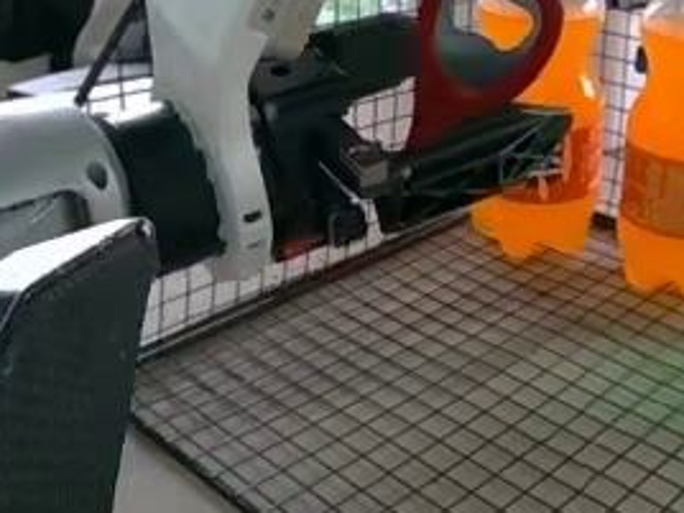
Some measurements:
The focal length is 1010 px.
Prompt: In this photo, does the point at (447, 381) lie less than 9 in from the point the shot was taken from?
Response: No.

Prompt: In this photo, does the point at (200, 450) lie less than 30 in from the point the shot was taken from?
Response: Yes.

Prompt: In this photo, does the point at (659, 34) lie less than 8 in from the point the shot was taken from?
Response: No.

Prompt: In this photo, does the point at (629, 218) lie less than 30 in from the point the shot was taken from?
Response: Yes.

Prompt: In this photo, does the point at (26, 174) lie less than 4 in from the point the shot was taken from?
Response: No.

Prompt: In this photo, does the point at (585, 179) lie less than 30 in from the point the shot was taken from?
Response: Yes.

